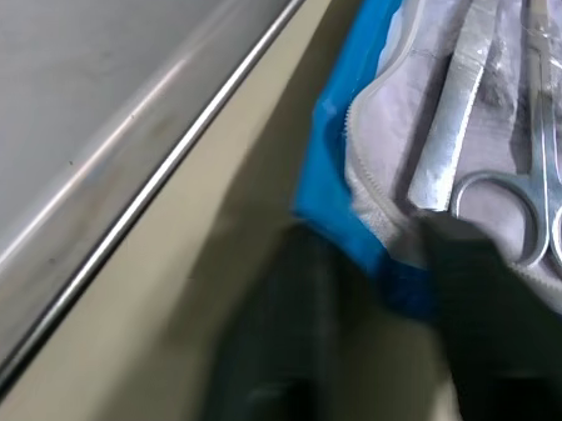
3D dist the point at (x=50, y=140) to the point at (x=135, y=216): 0.033 meters
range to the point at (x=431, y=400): 0.095 meters
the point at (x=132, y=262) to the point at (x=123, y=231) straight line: 0.008 meters
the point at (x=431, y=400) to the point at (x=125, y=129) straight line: 0.093 meters
